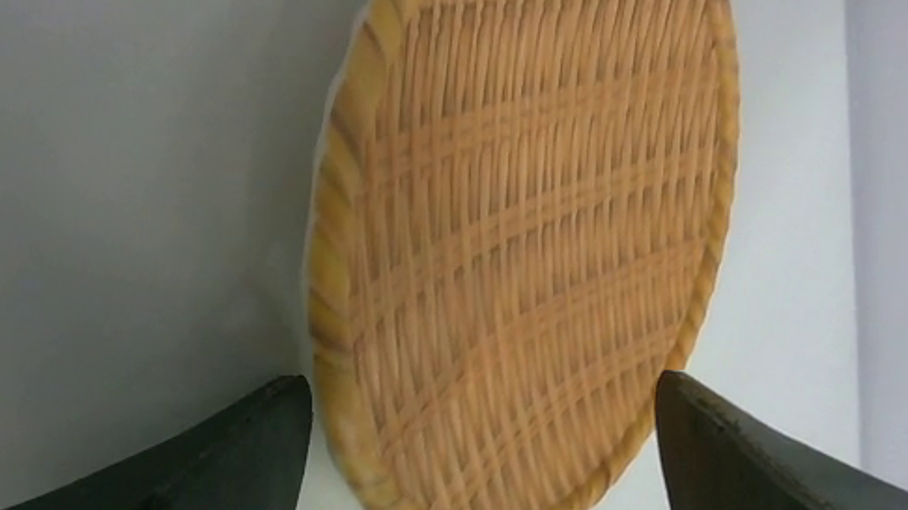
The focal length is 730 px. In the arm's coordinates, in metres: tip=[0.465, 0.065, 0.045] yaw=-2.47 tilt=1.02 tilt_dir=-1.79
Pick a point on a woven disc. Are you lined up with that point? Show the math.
Woven disc: pixel (525, 174)
Going straight down, the gripper lands at: (421, 372)
Offset right in the picture ~ 0.045 m
Offset up in the picture ~ 0.037 m
Picture right, in the arm's axes = (cos(yaw), sin(yaw)) = (cos(-2.47), sin(-2.47)) = (-0.783, -0.622)
Picture up, in the arm's axes = (-sin(yaw), cos(yaw)) = (0.622, -0.783)
Move = offset right * picture right + offset up * picture up = 0.045 * (-0.783, -0.622) + 0.037 * (0.622, -0.783) = (-0.012, -0.057) m
Goal = tip + move = (0.465, 0.065) + (-0.012, -0.057) = (0.453, 0.008) m
Distance to move = sqrt((-0.012)**2 + (-0.057)**2) = 0.058 m
Lined up (within 0.02 m)? 0.058 >= 0.02, so no
